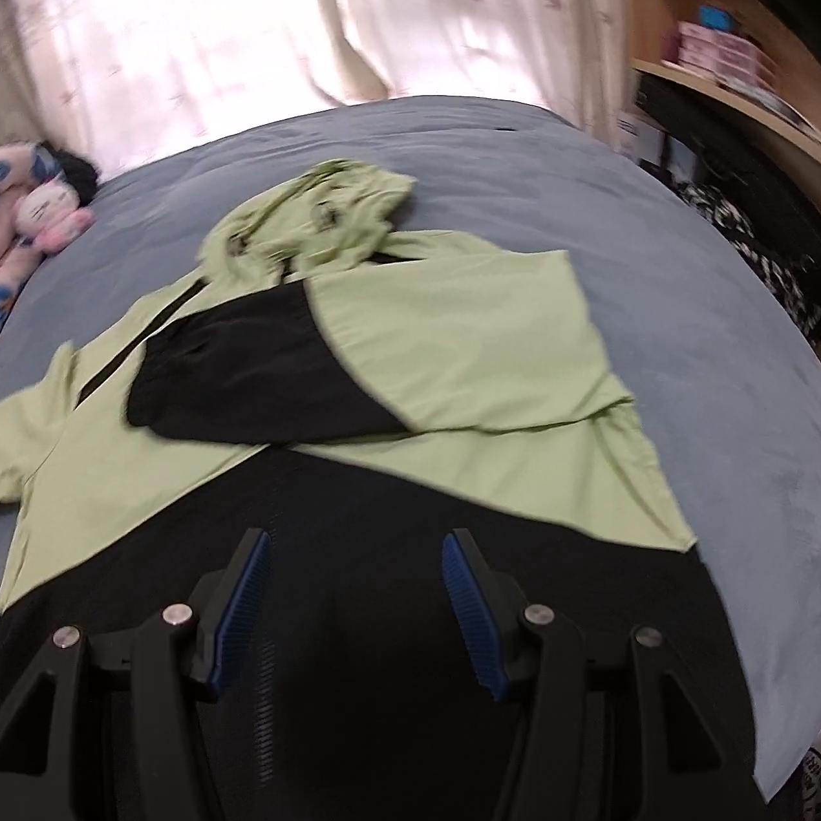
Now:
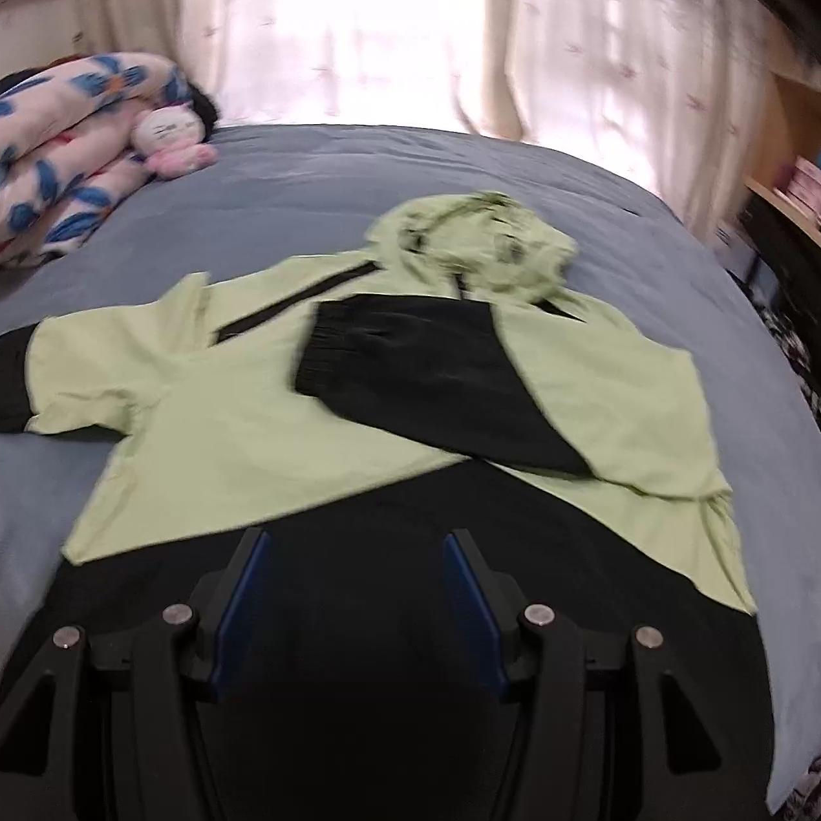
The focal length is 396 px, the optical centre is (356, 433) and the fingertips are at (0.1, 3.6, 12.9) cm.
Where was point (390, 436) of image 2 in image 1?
[204, 445]
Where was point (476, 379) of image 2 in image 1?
[281, 364]
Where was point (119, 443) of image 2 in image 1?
[19, 510]
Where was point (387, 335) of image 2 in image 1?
[202, 348]
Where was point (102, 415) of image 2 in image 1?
[5, 492]
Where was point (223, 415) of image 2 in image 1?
[80, 466]
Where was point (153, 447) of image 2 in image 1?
[36, 507]
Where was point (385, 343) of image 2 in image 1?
[192, 360]
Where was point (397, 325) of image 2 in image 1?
[212, 335]
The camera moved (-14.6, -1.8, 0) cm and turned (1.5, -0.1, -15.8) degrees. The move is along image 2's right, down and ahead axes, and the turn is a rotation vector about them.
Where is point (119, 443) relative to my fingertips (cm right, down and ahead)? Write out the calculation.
In image 1: (19, 510)
Lens distortion: too large to triangulate
Estimated depth ≈ 28.7 cm
Right of the camera ≈ -19.7 cm
Down from the camera ≈ 0.9 cm
Offset = (right, down, depth) − fingertips = (-19.7, 0.9, 28.7) − (0.1, 3.6, 12.9) = (-19.8, -2.7, 15.8) cm
Between the fingers? no
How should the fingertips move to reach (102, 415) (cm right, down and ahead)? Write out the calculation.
In image 1: (5, 492)
Lens distortion: too large to triangulate
Estimated depth ≈ 27.2 cm
Right of the camera ≈ -20.5 cm
Down from the camera ≈ -1.4 cm
Offset = (right, down, depth) − fingertips = (-20.5, -1.4, 27.2) − (0.1, 3.6, 12.9) = (-20.6, -5.0, 14.3) cm
Between the fingers? no
